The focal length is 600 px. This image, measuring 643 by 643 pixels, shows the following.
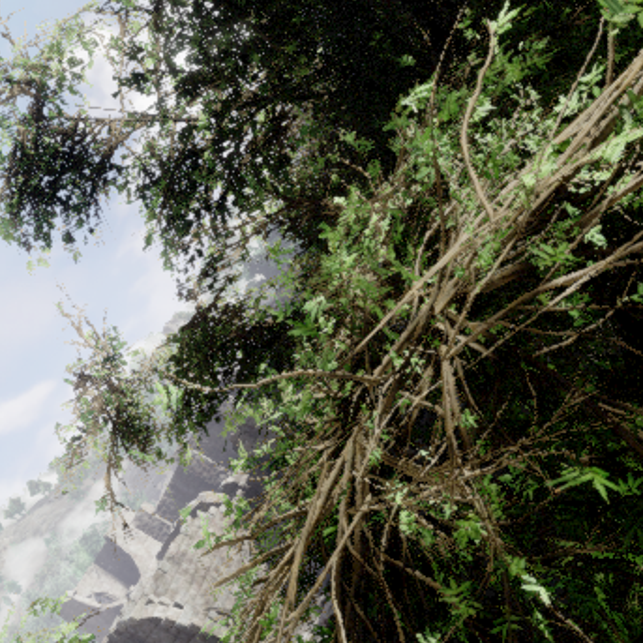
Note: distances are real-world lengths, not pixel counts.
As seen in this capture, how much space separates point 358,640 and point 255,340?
4.76 meters

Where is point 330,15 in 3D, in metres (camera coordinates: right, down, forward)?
(0.07, -2.48, 4.58)

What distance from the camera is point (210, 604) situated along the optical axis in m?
27.9

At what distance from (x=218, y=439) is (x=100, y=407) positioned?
35.9 meters

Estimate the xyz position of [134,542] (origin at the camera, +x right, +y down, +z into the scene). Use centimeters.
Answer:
(-1428, 1630, 4696)

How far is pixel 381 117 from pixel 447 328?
4.24 m

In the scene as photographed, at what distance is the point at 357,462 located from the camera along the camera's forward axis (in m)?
1.46

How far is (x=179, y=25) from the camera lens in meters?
4.35

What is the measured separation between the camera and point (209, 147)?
483 centimetres

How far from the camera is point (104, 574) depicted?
50407 mm

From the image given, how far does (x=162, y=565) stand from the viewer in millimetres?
27890

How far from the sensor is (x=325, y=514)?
5.16 feet

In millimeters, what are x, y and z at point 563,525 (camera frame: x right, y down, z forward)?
(429, 356, 1161)

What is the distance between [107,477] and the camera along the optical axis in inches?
248

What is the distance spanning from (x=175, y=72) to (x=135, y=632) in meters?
24.1

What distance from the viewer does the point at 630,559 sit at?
1.07 m

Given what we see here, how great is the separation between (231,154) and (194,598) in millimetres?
26094
